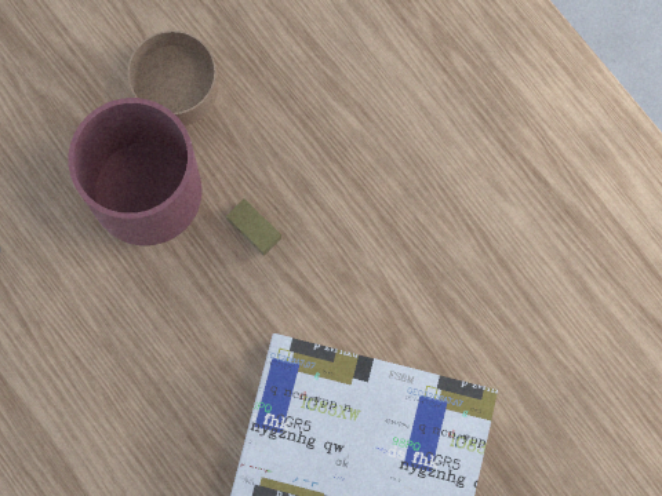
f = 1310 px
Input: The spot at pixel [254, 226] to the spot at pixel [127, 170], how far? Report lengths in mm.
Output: About 105 millimeters
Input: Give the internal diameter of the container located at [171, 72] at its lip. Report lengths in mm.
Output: About 61 millimeters
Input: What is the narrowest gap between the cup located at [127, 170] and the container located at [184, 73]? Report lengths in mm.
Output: About 10 millimeters
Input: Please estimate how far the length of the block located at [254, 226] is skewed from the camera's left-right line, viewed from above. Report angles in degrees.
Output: About 44°
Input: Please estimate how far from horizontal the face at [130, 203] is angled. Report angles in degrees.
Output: About 0°
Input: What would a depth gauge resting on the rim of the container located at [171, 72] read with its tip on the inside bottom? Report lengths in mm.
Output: About 28 millimeters
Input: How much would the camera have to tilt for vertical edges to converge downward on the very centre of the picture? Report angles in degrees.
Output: About 11°
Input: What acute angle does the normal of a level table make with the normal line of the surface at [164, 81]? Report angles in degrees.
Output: About 0°
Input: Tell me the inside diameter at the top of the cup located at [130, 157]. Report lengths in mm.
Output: About 76 millimeters
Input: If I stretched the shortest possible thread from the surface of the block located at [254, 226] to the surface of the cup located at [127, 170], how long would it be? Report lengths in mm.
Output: About 22 millimeters
